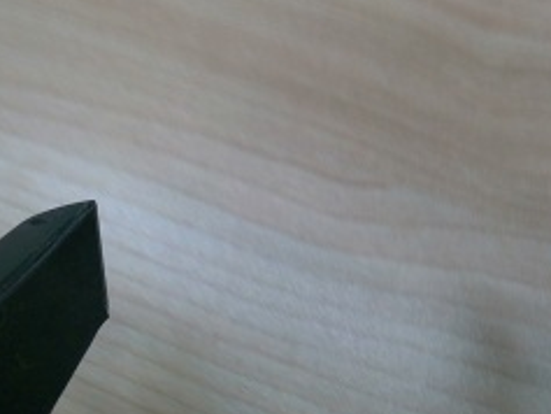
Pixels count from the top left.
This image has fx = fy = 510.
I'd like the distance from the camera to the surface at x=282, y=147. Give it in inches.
5.4 inches
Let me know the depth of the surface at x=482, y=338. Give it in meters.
0.114 meters
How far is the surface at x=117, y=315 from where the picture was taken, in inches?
4.9 inches
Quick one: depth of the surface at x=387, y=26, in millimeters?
151 millimeters
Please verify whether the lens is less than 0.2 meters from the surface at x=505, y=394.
yes
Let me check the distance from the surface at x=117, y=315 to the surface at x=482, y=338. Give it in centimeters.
8.5 centimeters
